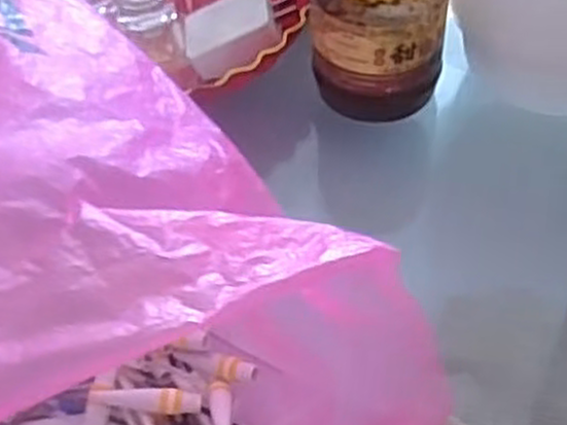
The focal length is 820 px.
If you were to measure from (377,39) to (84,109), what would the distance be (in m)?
0.19

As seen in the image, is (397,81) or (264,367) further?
(397,81)

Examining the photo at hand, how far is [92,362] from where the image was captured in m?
0.21

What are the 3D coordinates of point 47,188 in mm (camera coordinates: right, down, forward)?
(-66, -7, 232)

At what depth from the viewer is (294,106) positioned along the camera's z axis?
0.51m

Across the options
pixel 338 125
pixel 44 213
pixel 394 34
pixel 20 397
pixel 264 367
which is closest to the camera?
pixel 20 397

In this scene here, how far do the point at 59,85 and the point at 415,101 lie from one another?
247 millimetres

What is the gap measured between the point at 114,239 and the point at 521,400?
223 mm

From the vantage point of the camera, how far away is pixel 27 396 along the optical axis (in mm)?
204

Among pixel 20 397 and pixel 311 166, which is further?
pixel 311 166

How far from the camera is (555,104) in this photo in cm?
46.2

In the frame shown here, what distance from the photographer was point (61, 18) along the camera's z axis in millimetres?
331

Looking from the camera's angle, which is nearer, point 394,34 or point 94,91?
point 94,91

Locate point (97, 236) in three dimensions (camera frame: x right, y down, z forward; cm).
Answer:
(-5.2, 0.6, 22.8)

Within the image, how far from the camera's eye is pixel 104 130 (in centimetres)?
27.1

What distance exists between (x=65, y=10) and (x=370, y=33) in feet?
0.52

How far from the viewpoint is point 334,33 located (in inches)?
16.88

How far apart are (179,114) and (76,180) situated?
95 millimetres

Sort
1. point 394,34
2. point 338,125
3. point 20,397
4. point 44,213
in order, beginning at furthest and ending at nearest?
1. point 338,125
2. point 394,34
3. point 44,213
4. point 20,397

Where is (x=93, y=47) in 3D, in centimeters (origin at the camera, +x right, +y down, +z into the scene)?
(-7.6, -6.5, 32.4)

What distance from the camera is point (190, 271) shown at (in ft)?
0.77

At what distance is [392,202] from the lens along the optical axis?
563 millimetres

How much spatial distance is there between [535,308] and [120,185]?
0.24 meters
